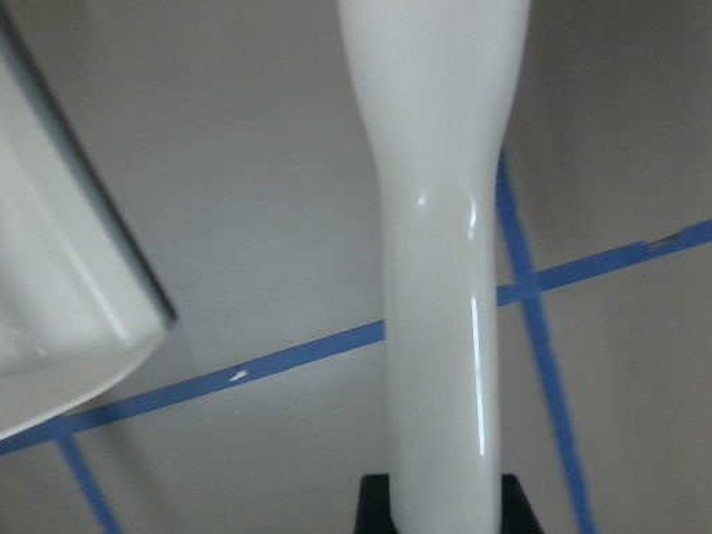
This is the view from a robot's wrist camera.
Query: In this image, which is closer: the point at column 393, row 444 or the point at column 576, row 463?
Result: the point at column 393, row 444
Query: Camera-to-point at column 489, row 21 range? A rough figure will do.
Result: 0.12m
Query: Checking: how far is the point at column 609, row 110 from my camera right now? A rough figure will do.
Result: 0.26m
